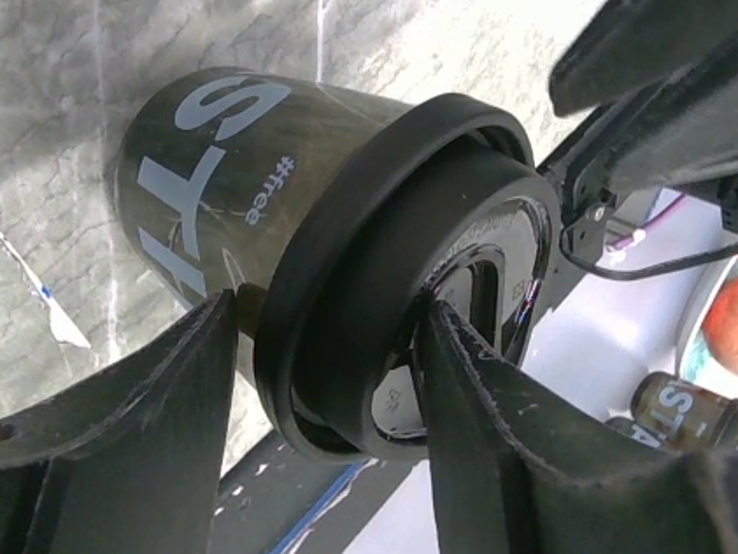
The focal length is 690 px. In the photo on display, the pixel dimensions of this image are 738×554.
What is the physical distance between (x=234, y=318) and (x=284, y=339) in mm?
17

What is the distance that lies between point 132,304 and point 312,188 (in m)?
0.113

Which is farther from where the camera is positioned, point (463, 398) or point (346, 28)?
point (346, 28)

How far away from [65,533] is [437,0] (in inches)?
9.62

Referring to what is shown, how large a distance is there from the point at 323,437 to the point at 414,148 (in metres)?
0.065

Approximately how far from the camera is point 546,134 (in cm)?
37.3

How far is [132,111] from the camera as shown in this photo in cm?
18.8

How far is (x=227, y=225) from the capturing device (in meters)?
0.142

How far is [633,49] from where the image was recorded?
0.145 m

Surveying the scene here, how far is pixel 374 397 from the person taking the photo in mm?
134

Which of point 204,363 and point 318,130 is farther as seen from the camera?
point 318,130

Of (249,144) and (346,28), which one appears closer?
(249,144)

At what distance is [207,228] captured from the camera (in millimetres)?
147

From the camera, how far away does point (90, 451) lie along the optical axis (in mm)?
68

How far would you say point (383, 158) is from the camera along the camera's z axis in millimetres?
124

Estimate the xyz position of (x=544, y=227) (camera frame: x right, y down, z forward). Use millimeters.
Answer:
(40, -12, 157)

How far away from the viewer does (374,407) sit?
0.136m

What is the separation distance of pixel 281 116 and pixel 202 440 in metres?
0.071

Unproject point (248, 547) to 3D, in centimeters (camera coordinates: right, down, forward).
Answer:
(-5.6, 12.6, 32.6)

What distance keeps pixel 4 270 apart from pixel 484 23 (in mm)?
212

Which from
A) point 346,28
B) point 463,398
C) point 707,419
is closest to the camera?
point 463,398

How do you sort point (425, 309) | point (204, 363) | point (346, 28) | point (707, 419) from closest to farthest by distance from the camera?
point (204, 363), point (425, 309), point (346, 28), point (707, 419)

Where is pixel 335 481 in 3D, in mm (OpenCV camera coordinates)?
(-17, 105, 360)
